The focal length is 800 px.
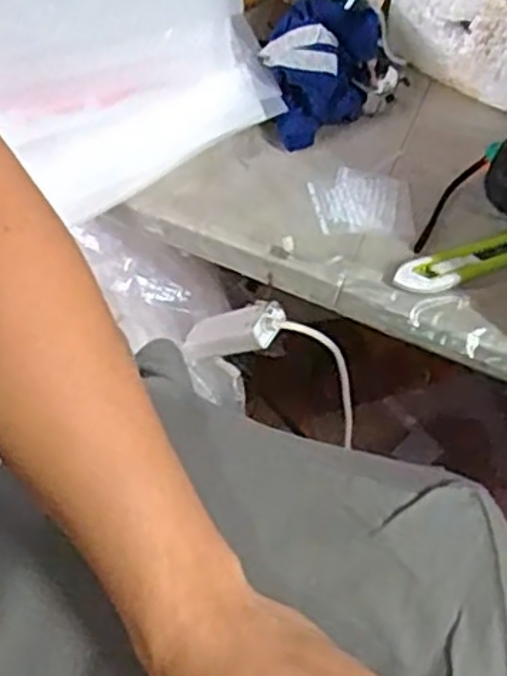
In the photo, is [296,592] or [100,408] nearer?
[100,408]

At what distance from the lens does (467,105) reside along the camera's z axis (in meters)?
0.767

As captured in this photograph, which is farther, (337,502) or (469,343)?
(469,343)

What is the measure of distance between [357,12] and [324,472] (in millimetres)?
462

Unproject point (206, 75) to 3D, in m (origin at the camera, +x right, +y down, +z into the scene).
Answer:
(-0.043, -0.244, 0.713)

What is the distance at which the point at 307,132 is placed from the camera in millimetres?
706

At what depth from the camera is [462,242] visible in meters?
0.679

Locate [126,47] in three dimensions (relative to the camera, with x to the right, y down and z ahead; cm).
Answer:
(-11.4, -26.2, 69.3)

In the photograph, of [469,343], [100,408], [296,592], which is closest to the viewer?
[100,408]

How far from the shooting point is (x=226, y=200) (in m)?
0.695

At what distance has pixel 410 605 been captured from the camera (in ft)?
1.359

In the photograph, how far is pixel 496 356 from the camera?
25.52 inches

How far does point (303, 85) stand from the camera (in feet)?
2.250

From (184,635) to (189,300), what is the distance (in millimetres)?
519

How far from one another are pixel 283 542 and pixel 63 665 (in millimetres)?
120

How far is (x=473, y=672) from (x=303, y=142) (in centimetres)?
46.1

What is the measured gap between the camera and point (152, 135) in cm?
70.5

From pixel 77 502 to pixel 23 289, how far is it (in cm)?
9.7

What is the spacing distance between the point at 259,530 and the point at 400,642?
85 mm

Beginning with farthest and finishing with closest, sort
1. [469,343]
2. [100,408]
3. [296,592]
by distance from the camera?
[469,343]
[296,592]
[100,408]

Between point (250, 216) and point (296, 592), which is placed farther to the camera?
point (250, 216)

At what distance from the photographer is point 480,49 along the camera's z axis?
28.06 inches

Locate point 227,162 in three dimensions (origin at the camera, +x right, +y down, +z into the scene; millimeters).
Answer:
(-23, -161, 713)
